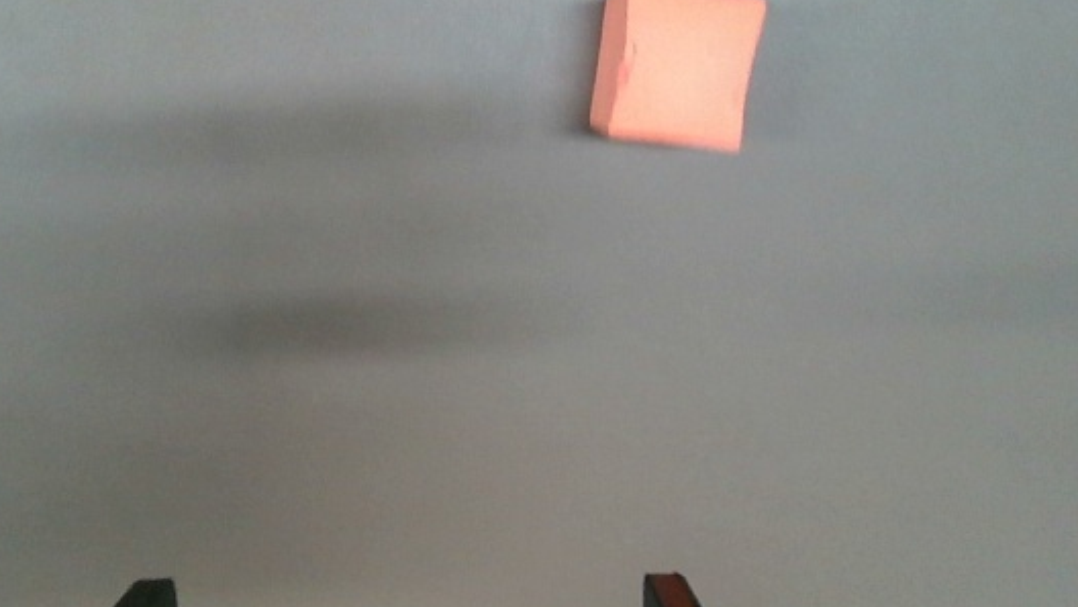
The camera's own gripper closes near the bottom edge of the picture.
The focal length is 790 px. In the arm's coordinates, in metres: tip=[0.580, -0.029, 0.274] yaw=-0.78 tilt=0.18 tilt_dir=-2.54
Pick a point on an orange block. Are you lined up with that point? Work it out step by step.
Orange block: at (678, 43)
Where the gripper would land: (456, 266)
Error right in the image ≈ 0.102 m
Error up in the image ≈ 0.112 m
Image right, in the arm's axes = (cos(yaw), sin(yaw)) = (cos(-0.78), sin(-0.78)) = (0.711, -0.703)
Image up, in the arm's axes = (-sin(yaw), cos(yaw)) = (0.703, 0.711)
Move = error right × image right + error up × image up = 0.102 × (0.711, -0.703) + 0.112 × (0.703, 0.711) = (0.151, 0.008) m
Goal = tip + move = (0.580, -0.029) + (0.151, 0.008) = (0.731, -0.021) m
Distance to move = √(0.151² + 0.008²) = 0.151 m
Lined up (within 0.02 m)? 0.151 ≥ 0.02, so no
